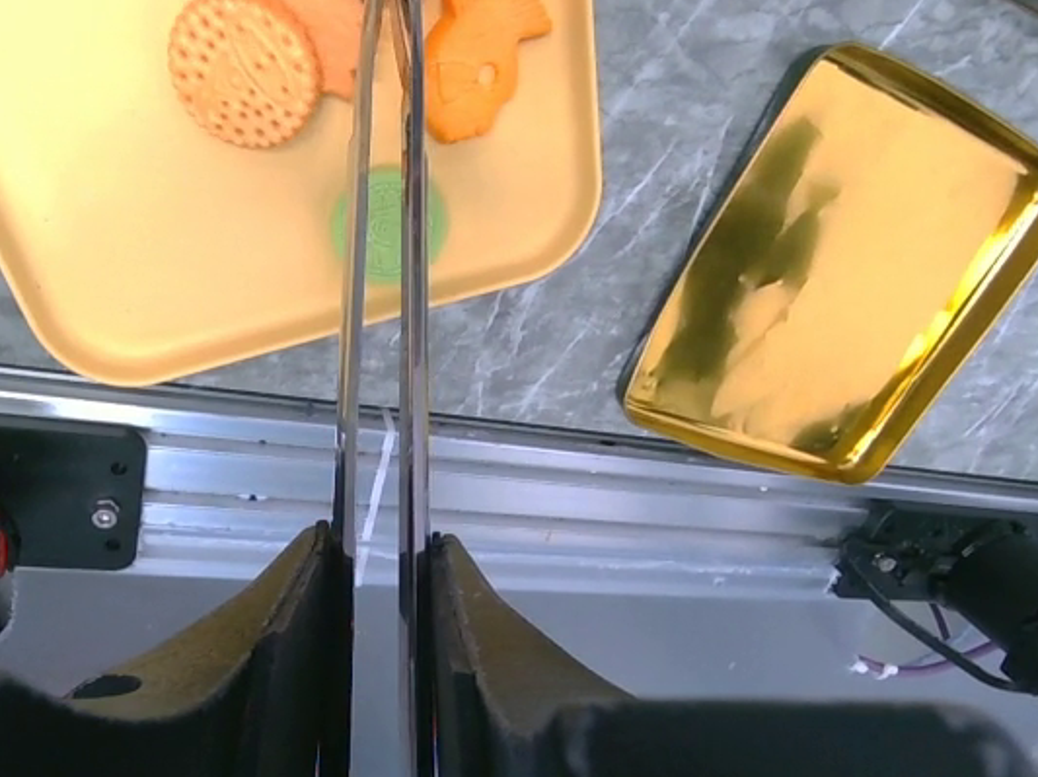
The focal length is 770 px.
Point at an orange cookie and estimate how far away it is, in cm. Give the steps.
Location: (242, 57)
Edges: (170, 68), (318, 68)
Apparent size = 318 − 170 = 148 px
Actual size ≈ 5.0 cm
Distance from the camera = focal length × actual size ÷ apparent size = 770 × 5.0 ÷ 148 = 26.0 cm
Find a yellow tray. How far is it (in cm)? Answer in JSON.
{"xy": [873, 236], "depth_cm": 35.1}
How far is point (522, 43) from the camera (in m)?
0.27
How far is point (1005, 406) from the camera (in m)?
0.43
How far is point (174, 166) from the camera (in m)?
0.27
